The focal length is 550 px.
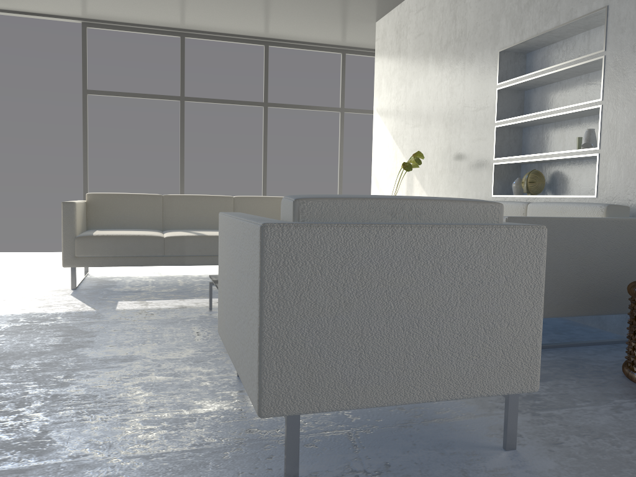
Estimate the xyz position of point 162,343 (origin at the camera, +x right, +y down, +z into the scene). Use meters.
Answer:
(-0.68, 0.46, 2.42)

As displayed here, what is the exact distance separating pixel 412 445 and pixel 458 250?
54 cm

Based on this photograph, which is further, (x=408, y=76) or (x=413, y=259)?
(x=408, y=76)

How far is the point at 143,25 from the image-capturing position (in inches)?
237

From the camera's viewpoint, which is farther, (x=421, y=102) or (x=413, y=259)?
(x=421, y=102)

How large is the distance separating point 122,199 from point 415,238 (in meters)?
3.49

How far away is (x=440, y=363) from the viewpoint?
1.35 meters

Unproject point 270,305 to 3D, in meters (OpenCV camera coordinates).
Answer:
(-0.10, 0.15, 1.21)

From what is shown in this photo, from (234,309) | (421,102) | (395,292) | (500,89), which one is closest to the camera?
(395,292)

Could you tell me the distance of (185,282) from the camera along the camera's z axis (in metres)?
4.10

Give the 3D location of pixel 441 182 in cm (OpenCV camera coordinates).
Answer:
(100, -46, 446)

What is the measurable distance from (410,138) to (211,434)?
3.95m

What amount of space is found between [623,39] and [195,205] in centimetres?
313

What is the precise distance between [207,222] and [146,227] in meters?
0.48

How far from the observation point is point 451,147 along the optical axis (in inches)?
170

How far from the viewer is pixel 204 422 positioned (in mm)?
1588

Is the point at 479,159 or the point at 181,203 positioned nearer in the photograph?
the point at 479,159

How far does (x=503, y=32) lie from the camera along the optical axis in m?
3.67

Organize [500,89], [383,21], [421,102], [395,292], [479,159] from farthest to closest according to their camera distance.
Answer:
[383,21], [421,102], [479,159], [500,89], [395,292]

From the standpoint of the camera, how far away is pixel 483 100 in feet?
12.8

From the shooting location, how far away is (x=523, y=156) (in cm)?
347

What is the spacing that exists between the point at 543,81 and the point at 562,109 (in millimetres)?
412

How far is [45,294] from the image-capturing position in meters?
3.53
